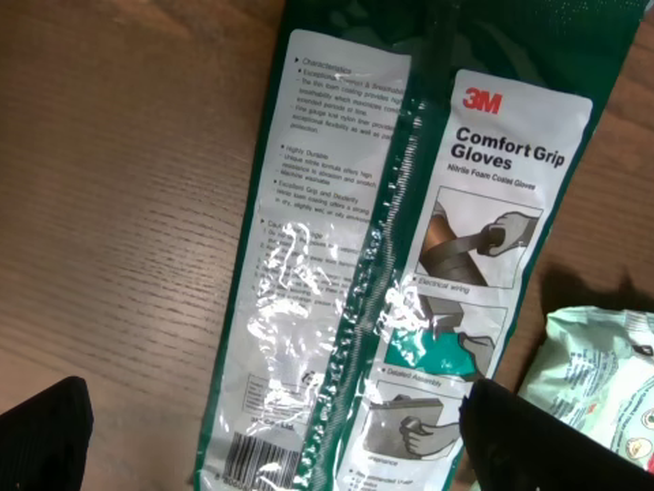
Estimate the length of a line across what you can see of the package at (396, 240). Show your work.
Actual size ~ 13.0 cm
Edge pixels: (245, 211), (530, 267)
Size in pixels = sqrt((530 - 245)**2 + (267 - 211)**2) = 290 px
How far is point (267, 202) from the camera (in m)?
0.194
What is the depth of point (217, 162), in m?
0.203
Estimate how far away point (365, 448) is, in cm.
21.8
